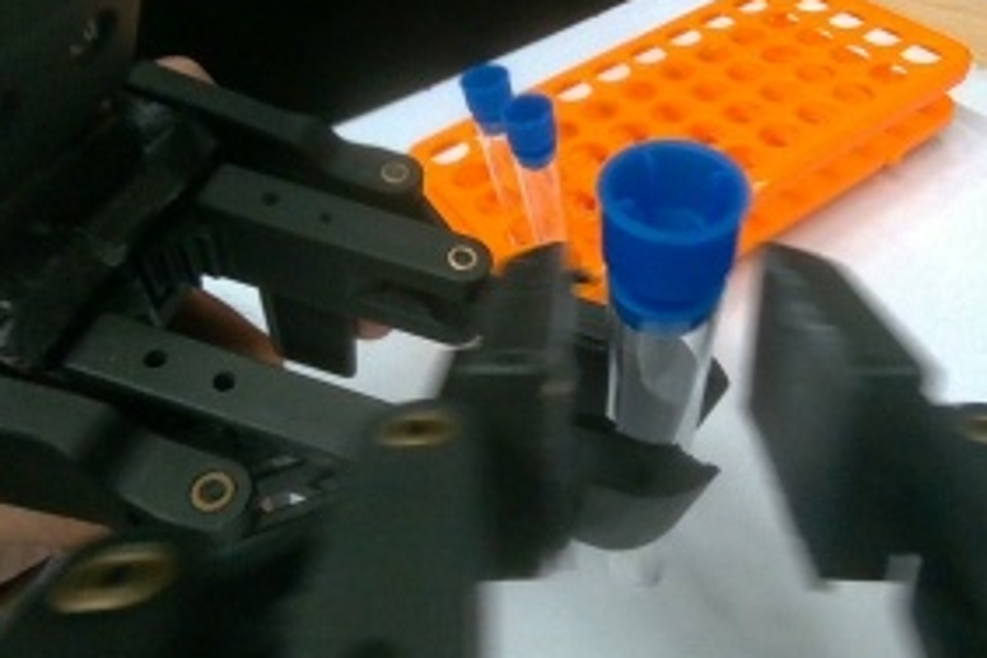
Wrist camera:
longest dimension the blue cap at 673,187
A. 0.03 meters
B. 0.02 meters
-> B.
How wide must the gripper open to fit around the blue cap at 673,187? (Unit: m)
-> 0.01 meters
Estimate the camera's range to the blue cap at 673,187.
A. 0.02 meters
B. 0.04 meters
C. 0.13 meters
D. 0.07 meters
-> D.
